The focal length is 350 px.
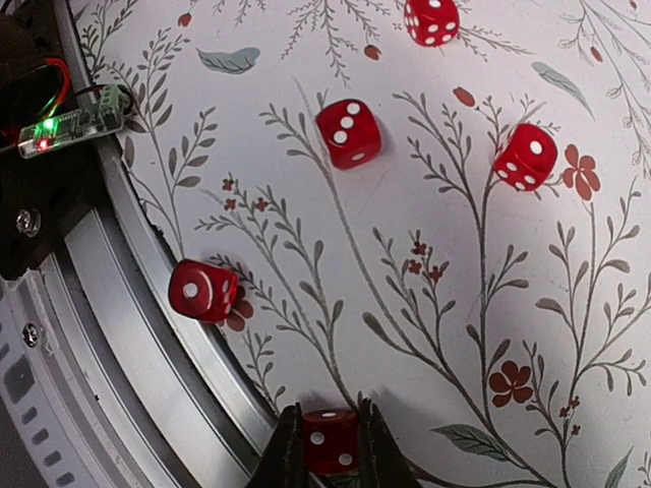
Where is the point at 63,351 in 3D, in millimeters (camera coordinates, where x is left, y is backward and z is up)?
(105, -106, -44)

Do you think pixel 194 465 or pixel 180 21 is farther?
pixel 180 21

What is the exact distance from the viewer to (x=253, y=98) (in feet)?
0.37

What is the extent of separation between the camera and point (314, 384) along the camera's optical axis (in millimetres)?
98

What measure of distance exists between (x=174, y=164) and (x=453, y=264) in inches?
3.89

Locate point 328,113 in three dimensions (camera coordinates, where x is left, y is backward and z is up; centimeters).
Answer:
(0.0, -9.3, 3.6)

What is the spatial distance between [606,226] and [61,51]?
264 mm

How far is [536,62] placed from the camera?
0.11 m

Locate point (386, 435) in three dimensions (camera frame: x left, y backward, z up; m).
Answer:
(-0.014, -0.072, -0.045)

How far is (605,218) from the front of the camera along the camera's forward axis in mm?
96

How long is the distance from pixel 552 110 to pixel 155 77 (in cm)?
15.6

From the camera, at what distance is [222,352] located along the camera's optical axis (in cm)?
10.2

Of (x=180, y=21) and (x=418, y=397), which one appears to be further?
(x=180, y=21)

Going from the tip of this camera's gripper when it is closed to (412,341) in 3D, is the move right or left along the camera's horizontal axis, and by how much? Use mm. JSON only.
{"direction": "right", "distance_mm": 24}

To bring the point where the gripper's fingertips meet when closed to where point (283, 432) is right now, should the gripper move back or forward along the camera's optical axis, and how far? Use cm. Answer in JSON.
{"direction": "back", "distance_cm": 2.0}

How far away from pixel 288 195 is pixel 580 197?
0.10 meters

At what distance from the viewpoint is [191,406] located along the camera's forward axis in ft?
0.33

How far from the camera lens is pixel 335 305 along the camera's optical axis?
101mm

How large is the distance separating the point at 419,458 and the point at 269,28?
16.2 centimetres

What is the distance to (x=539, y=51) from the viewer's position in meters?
0.11

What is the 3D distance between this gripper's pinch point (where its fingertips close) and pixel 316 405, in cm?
0.7

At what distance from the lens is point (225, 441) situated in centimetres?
9.8

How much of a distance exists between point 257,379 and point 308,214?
5.4 cm

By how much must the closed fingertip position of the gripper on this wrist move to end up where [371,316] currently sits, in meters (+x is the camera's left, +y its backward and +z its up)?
(-0.012, -0.006, 0.030)

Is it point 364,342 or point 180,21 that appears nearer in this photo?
point 364,342
